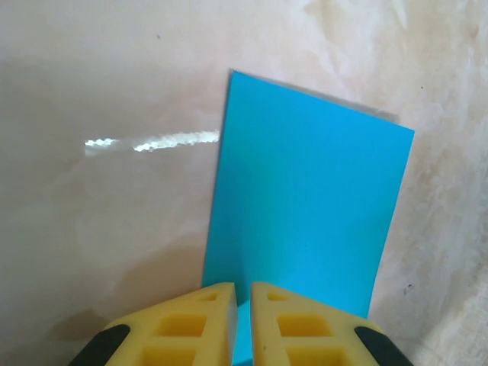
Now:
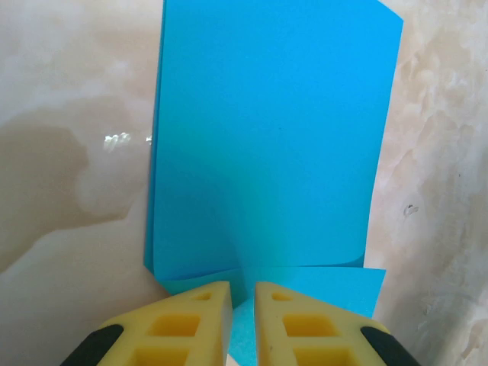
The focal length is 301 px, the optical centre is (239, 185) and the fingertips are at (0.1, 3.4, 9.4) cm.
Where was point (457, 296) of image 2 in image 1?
[432, 357]
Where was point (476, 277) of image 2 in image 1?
[448, 341]
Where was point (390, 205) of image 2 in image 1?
[395, 285]
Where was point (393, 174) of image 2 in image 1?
[401, 261]
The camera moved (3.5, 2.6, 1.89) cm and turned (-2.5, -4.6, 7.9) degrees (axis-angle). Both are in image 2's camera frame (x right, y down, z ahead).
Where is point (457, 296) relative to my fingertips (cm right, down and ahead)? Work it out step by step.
Same point in image 1: (432, 357)
Lens distortion: small
Without the rotation = (432, 357) rotated by (2.5, 4.6, -7.9) degrees = (485, 319)
Shift in x = 485 − 457 = 28 px
Pixels from centre = 485 − 239 = 246 px
Depth = (focal length × move right − pixels from centre × move ahead) ÷ shift = (301 × 3.5 − 246 × 1.89) ÷ 28 = (1053.5 − 464.94) ÷ 28 = 588.56 ÷ 28 = 21.0 cm
Right of the camera ≈ 15.5 cm
Down from the camera ≈ 7.8 cm
From the fingertips = (right, down, depth) − fingertips = (15.5, 7.8, 21.0) − (0.1, 3.4, 9.4) = (15.4, 4.4, 11.6) cm
Between the fingers? no
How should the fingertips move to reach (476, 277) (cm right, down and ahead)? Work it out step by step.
Same point in image 1: (448, 341)
Lens distortion: small
Without the rotation = (448, 341) rotated by (2.5, 4.6, -7.9) degrees = (501, 301)
Shift in x = 501 − 476 = 25 px
Pixels from centre = 501 − 239 = 262 px
Depth = (focal length × move right − pixels from centre × move ahead) ÷ shift = (301 × 3.5 − 262 × 1.89) ÷ 25 = (1053.5 − 495.18) ÷ 25 = 558.32 ÷ 25 = 22.3 cm
Right of the camera ≈ 17.8 cm
Down from the camera ≈ 6.9 cm
From the fingertips = (right, down, depth) − fingertips = (17.8, 6.9, 22.3) − (0.1, 3.4, 9.4) = (17.7, 3.5, 12.9) cm
Between the fingers? no
